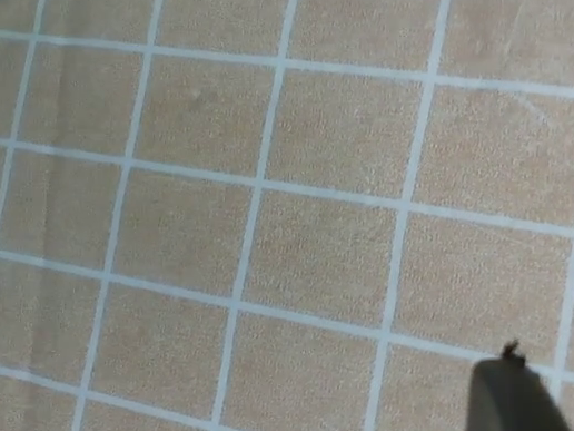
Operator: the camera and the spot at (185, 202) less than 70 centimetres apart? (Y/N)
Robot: Y.
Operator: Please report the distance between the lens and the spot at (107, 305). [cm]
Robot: 35.6
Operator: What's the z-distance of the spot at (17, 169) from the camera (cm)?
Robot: 37.5
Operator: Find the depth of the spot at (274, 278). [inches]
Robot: 13.3
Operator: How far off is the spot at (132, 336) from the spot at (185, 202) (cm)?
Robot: 5.1
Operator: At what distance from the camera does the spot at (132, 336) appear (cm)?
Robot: 35.2
